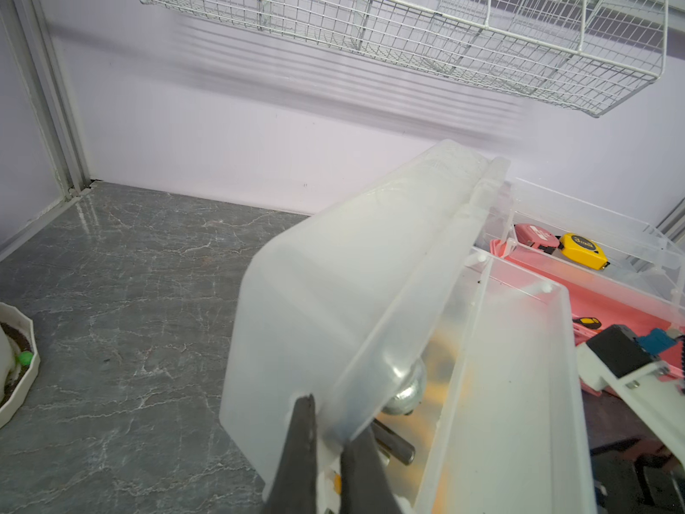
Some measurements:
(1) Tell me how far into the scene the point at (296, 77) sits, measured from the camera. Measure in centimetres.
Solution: 45.0
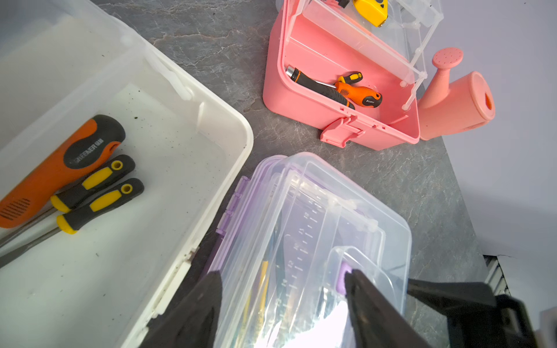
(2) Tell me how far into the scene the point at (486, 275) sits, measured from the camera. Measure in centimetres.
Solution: 48.7
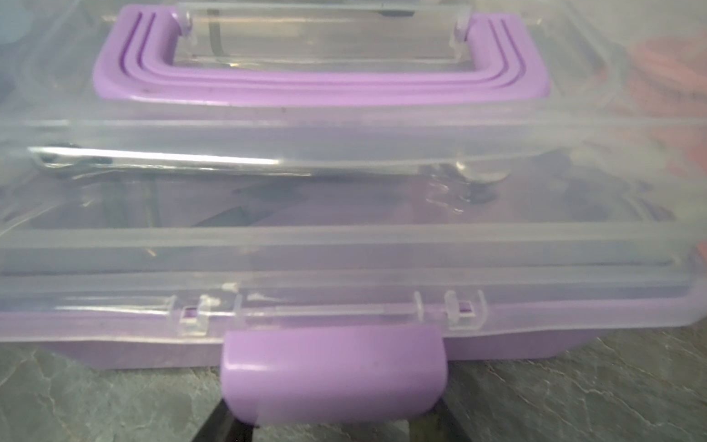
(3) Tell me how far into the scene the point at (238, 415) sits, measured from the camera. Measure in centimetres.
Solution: 6.9
